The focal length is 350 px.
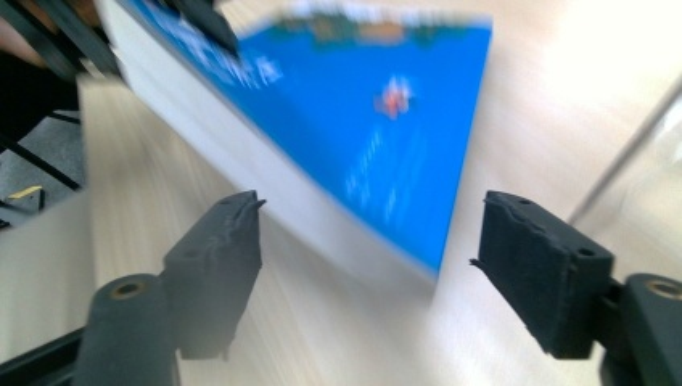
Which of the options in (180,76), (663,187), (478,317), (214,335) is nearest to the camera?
(214,335)

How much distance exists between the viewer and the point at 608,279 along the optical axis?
0.07 m

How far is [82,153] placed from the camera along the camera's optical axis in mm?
1374

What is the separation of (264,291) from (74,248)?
9.34 inches

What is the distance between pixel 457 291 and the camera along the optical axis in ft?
0.63

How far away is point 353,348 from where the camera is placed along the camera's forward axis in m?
0.18

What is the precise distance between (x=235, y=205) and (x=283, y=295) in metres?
0.13

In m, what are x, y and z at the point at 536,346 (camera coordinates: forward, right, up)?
(0.170, 0.096, -0.076)

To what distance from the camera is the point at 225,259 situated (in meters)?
0.07

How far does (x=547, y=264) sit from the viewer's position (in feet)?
0.24

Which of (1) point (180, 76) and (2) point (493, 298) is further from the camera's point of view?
(2) point (493, 298)

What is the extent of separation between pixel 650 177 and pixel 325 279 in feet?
0.68

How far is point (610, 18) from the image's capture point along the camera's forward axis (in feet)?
0.99

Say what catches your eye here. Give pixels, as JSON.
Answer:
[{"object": "book", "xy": [378, 137]}]

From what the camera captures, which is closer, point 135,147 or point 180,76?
point 180,76

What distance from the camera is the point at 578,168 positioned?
0.22 metres

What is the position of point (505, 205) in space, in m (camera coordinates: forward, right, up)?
(0.090, 0.043, -0.003)

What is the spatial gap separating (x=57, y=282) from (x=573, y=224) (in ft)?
1.35
